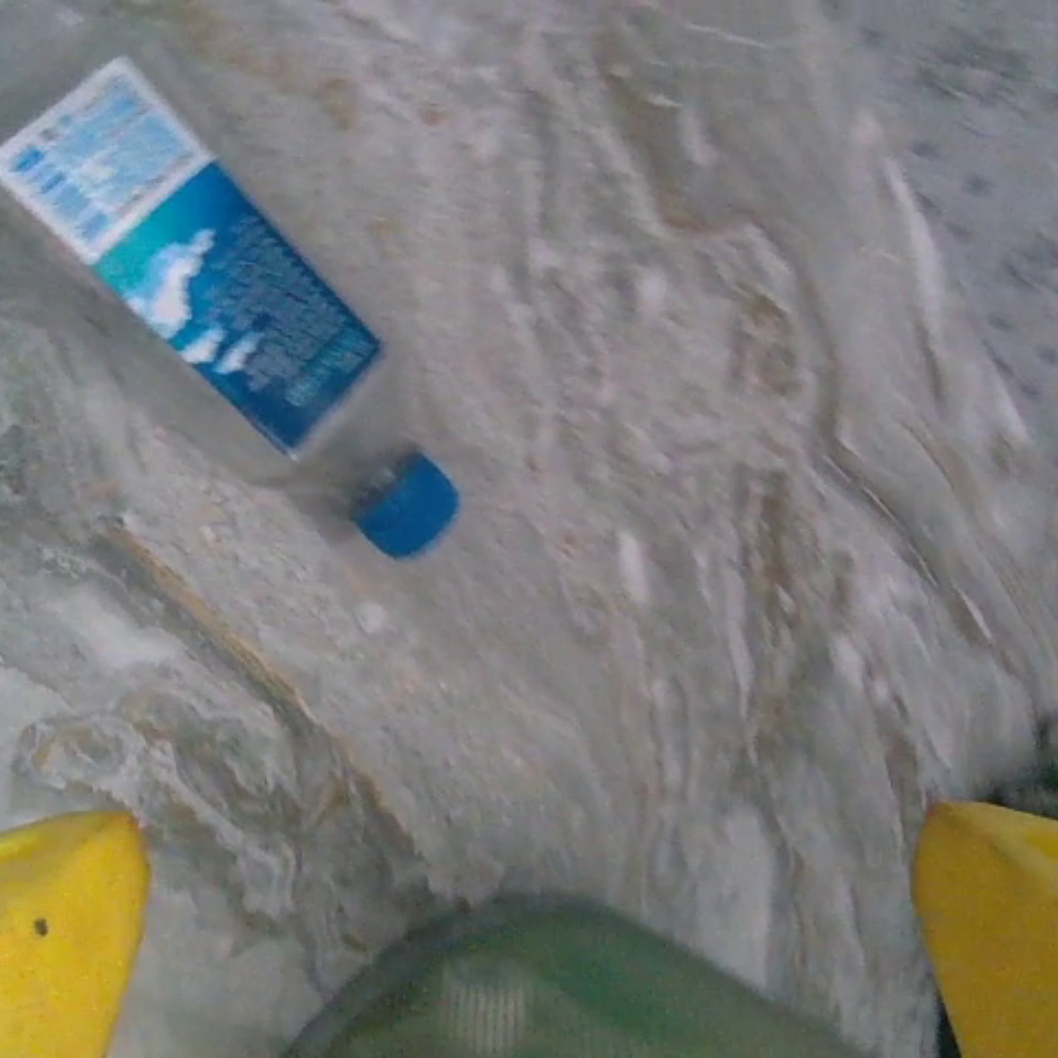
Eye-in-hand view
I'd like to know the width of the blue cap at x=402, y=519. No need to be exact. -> 3 centimetres wide.
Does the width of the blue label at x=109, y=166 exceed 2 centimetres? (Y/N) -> Y
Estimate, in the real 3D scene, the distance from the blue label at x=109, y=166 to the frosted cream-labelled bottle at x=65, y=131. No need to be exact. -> It's about 1 centimetre.
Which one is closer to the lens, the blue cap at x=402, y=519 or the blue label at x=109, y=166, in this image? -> The closer one is the blue label.
